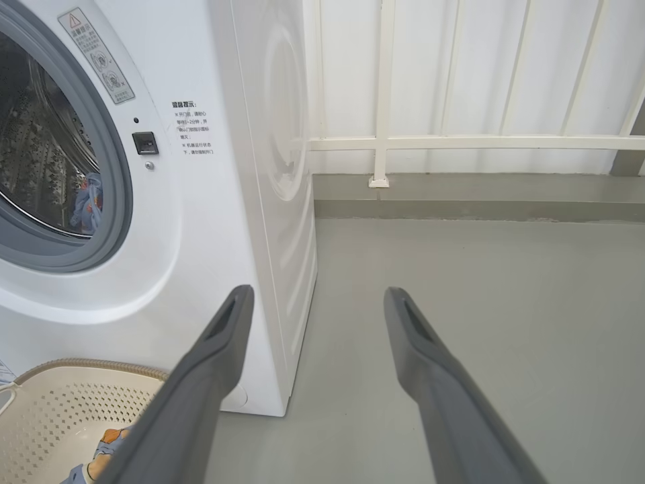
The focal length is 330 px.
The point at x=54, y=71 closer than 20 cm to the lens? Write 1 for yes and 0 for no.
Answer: 0
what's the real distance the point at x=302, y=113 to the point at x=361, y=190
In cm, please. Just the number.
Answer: 55.2
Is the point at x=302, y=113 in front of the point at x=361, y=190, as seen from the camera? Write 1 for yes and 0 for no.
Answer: 1
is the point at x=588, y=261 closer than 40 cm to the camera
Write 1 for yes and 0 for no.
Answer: 0
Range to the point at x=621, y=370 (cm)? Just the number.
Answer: 56.6
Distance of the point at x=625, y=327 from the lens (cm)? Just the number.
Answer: 64.6
